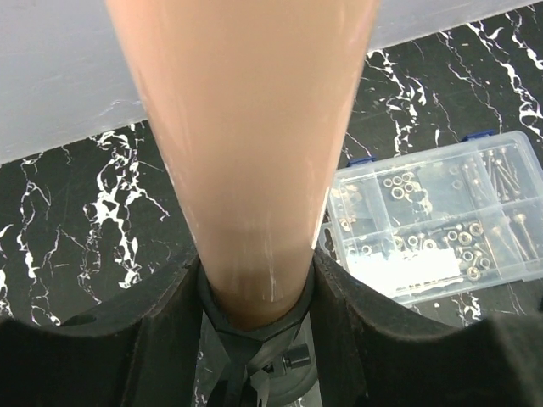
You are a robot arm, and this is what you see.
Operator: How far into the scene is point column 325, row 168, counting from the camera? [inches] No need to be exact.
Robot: 3 inches
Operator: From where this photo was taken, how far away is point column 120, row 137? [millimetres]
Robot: 418 millimetres
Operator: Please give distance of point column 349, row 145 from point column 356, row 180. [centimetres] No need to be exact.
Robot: 7 centimetres
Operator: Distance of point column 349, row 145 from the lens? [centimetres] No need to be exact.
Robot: 41 centimetres
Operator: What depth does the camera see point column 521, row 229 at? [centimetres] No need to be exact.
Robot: 34 centimetres
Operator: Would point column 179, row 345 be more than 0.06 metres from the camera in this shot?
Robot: yes
